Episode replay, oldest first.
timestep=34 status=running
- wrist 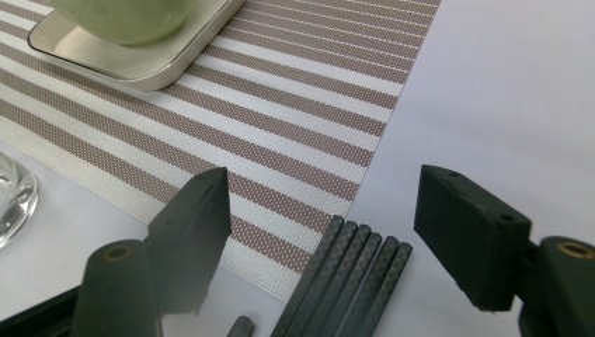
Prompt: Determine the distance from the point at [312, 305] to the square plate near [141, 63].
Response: Somewhere around 0.217 metres.

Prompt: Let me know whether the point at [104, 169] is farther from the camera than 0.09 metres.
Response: yes

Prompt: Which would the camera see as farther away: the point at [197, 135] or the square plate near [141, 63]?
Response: The square plate near [141, 63] is further.

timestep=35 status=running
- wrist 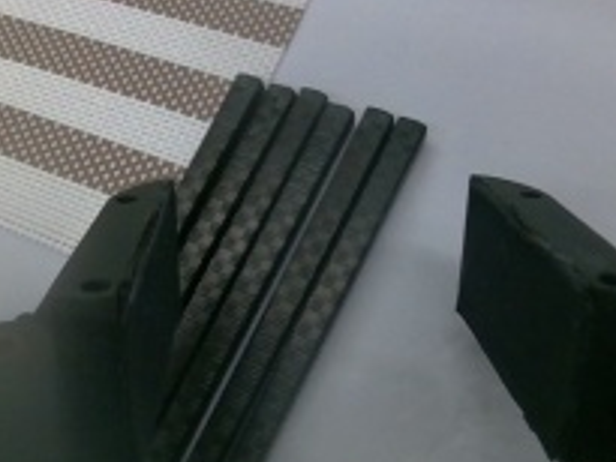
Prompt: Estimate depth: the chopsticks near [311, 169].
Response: Roughly 0.127 metres from the viewpoint.

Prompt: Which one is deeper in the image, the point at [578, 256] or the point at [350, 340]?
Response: Looks like the point at [350, 340].

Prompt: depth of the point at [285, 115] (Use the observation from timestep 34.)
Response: 0.198 metres, roughly.

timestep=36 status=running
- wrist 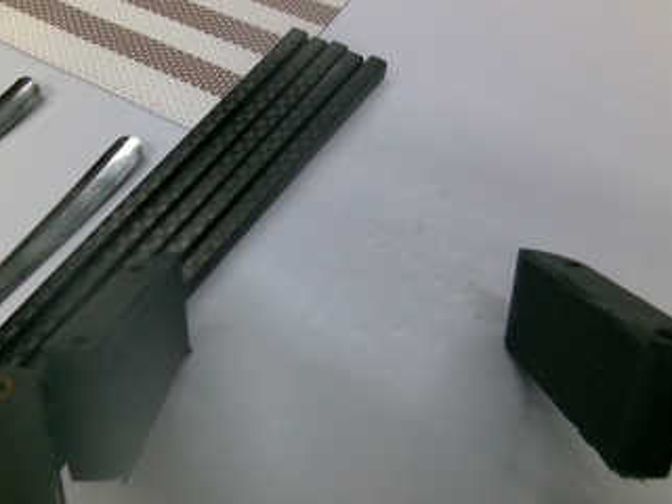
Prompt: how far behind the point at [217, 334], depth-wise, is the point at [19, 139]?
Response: About 0.024 metres.

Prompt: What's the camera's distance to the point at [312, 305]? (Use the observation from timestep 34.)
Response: That's 0.137 metres.

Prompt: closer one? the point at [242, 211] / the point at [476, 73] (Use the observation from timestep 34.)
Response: The point at [242, 211] is nearer the lens.

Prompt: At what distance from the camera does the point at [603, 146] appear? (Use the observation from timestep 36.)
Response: It's 0.135 metres away.

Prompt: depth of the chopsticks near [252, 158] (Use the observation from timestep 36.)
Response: Roughly 0.121 metres.

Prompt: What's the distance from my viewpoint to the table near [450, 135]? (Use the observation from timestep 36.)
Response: It's about 0.134 metres away.

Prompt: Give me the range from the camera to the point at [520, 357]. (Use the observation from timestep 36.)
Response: The depth is 0.101 metres.

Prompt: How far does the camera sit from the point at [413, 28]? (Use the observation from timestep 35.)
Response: That's 0.143 metres.

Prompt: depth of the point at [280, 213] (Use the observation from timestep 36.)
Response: Maybe 0.119 metres.

